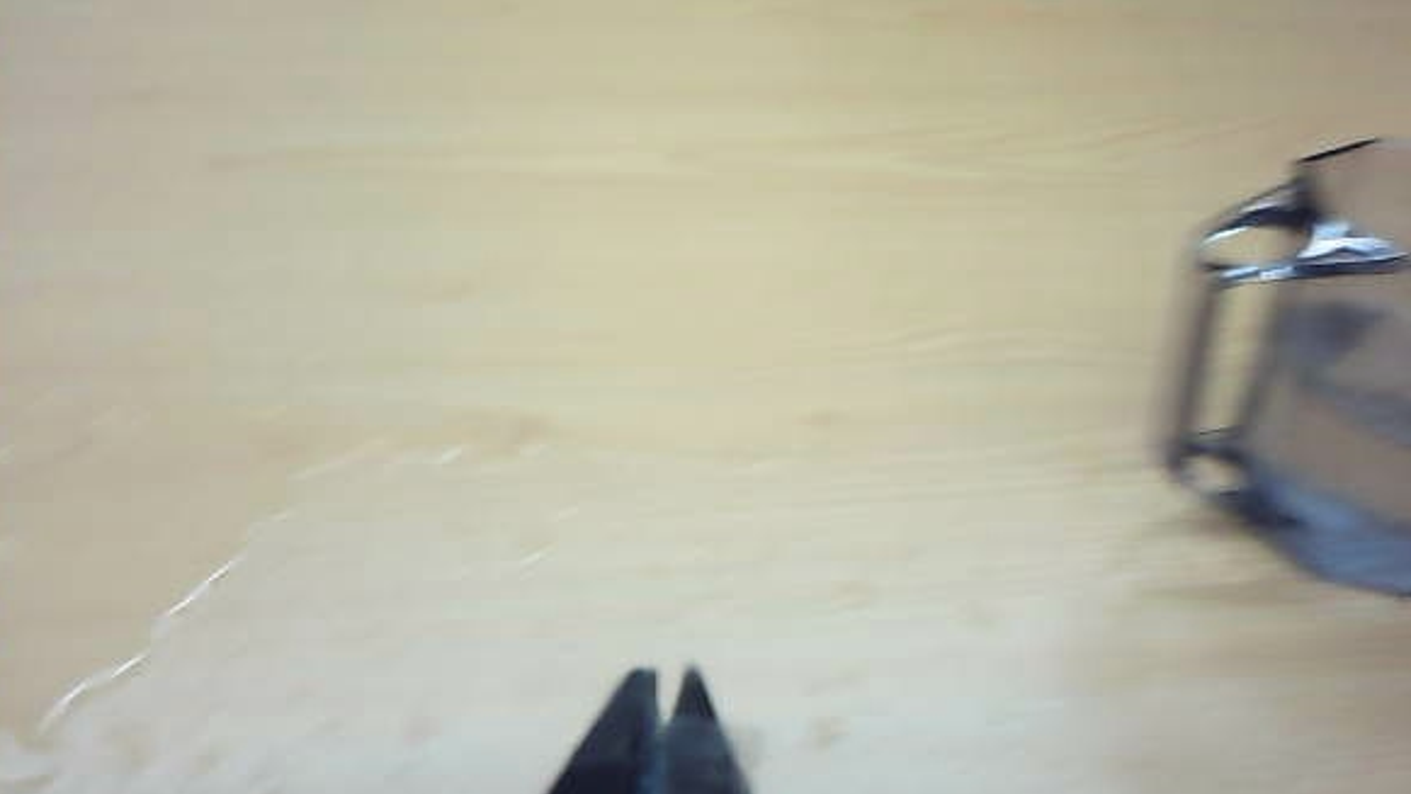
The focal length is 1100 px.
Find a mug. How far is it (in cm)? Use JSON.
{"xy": [1373, 392], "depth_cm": 26.4}
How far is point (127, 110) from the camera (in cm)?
51.0
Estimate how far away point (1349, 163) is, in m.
0.294
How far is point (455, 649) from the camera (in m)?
0.267
